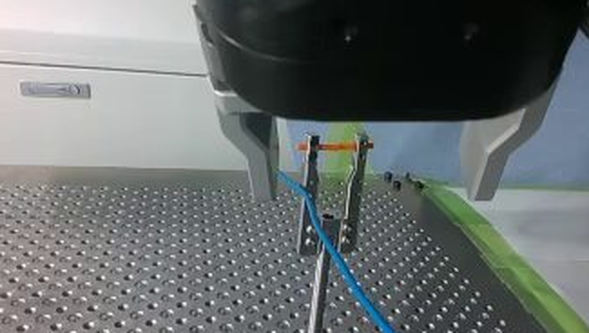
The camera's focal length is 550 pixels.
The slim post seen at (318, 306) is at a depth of 29.4 cm.
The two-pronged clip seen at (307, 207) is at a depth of 27.1 cm.
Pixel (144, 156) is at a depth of 111.4 cm.
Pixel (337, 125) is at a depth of 71.4 cm.
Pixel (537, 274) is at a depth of 49.9 cm.
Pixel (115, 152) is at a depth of 110.3 cm.
